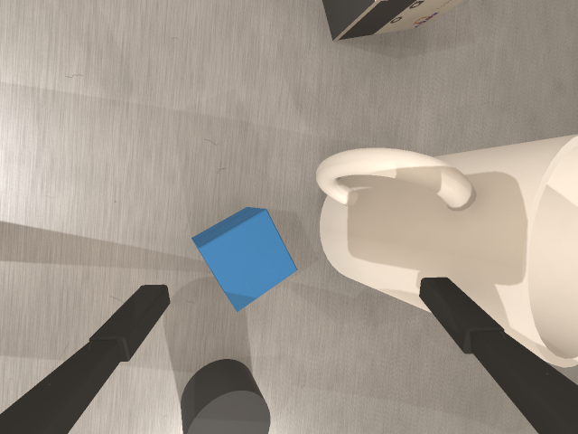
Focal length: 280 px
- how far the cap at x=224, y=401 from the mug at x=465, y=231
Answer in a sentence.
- As the crow flies, the cap at x=224, y=401 to the mug at x=465, y=231 is 128 mm.
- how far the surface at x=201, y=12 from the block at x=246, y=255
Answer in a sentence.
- As the crow flies, the surface at x=201, y=12 to the block at x=246, y=255 is 128 mm.
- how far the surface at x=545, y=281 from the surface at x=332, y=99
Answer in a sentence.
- As the crow flies, the surface at x=545, y=281 to the surface at x=332, y=99 is 150 mm.
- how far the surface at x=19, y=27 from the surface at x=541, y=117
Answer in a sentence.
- As the crow flies, the surface at x=19, y=27 to the surface at x=541, y=117 is 407 mm.
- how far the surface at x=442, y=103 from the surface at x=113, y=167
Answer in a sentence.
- As the crow flies, the surface at x=442, y=103 to the surface at x=113, y=167 is 236 mm.
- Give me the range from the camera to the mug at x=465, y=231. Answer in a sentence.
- The mug at x=465, y=231 appears at a camera distance of 94 mm.
